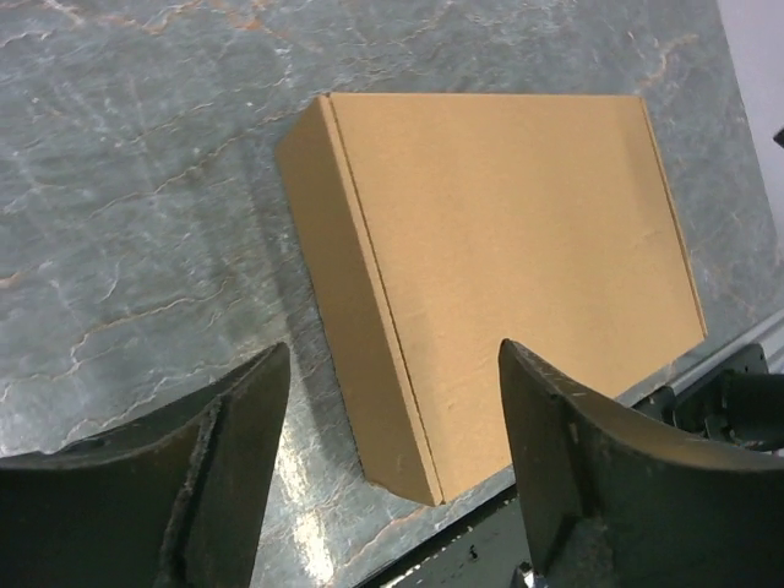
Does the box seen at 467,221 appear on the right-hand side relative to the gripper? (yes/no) yes
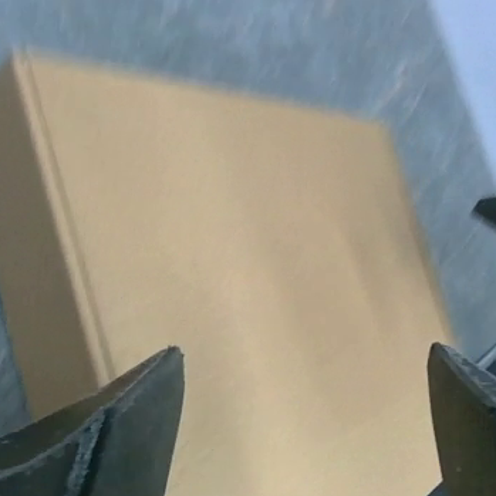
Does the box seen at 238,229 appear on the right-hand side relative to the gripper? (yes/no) no
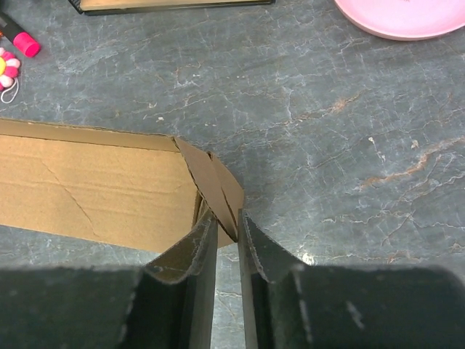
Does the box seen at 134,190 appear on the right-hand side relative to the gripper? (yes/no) no
